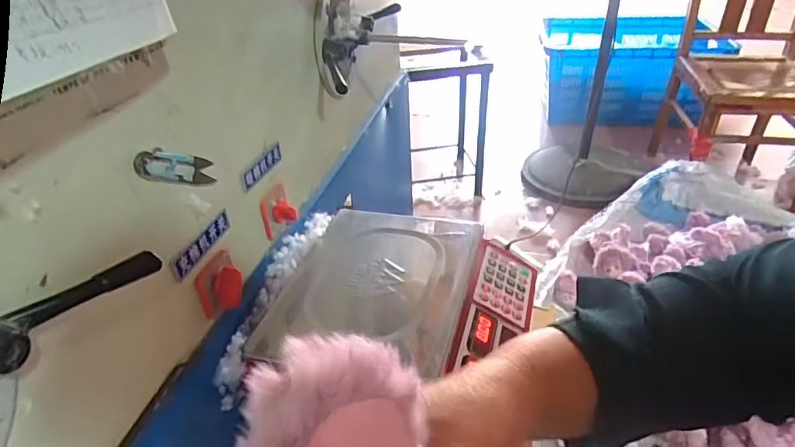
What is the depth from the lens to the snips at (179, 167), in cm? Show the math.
Edge pixels: (132, 166), (216, 178)
Real size across the view ≈ 8.3 cm
Size in the image = √((216 - 132)² + (178 - 166)²) = 85 px
Focal length ≈ 520 px
Depth = focal length × real size / size in the image = 520 × 8.3 / 85 = 50.8 cm
